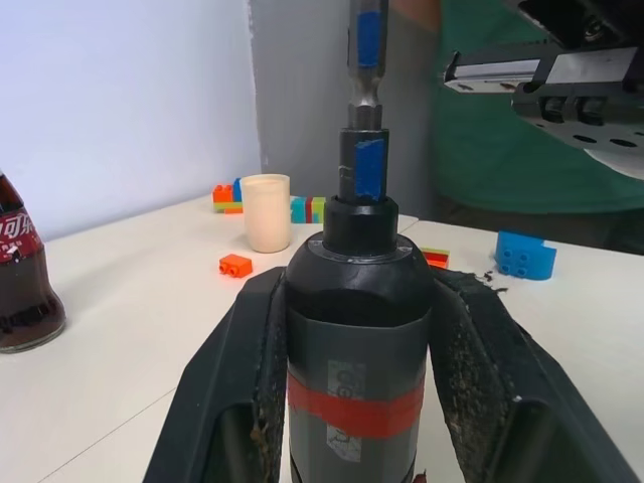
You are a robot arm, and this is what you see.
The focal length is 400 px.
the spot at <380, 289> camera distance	8 cm.
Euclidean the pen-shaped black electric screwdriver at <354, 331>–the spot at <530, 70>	9 cm.
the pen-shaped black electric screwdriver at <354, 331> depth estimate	8 cm.
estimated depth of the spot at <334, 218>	8 cm.
